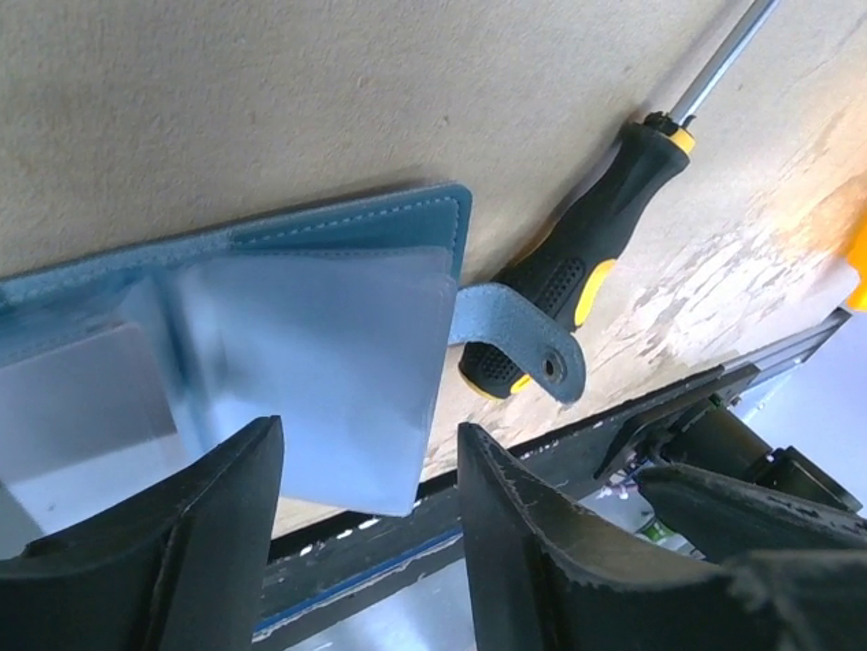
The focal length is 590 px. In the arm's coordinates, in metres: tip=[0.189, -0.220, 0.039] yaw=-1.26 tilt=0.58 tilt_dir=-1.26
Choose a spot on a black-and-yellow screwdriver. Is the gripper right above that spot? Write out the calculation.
Black-and-yellow screwdriver: pixel (558, 274)
Spot straight below the gripper: (358, 417)
Gap right in the picture ≈ 0.077 m
Gap up in the picture ≈ 0.004 m
Picture right, in the arm's axes = (cos(yaw), sin(yaw)) = (cos(-1.26), sin(-1.26)) = (0.306, -0.952)
Picture up, in the arm's axes = (-sin(yaw), cos(yaw)) = (0.952, 0.306)
Move = gap right × picture right + gap up × picture up = 0.077 × (0.306, -0.952) + 0.004 × (0.952, 0.306) = (0.027, -0.072) m
Goal = tip + move = (0.189, -0.220) + (0.027, -0.072) = (0.216, -0.292) m
Distance to move = √(0.027² + (-0.072)²) = 0.077 m
Lined up (within 0.02 m)? 0.077 ≥ 0.02, so no
